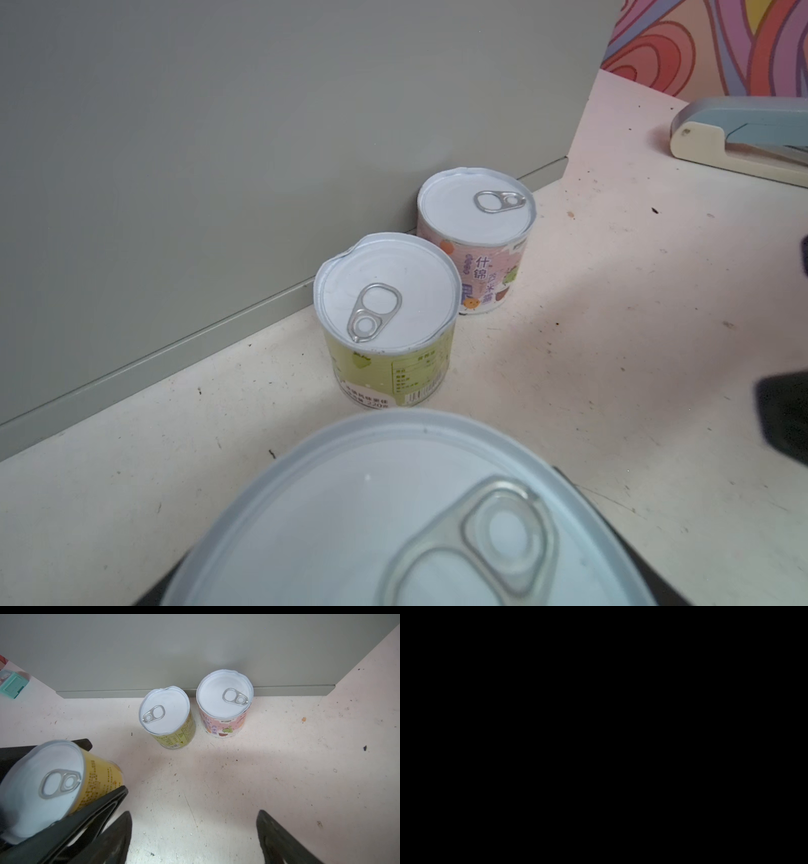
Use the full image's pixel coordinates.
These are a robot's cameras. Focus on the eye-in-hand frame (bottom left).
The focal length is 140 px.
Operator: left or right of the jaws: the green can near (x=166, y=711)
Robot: I'd say left.
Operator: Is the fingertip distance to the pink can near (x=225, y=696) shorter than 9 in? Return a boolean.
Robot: True
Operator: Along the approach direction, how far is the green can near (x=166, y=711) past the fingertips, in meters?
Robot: Approx. 0.130 m.
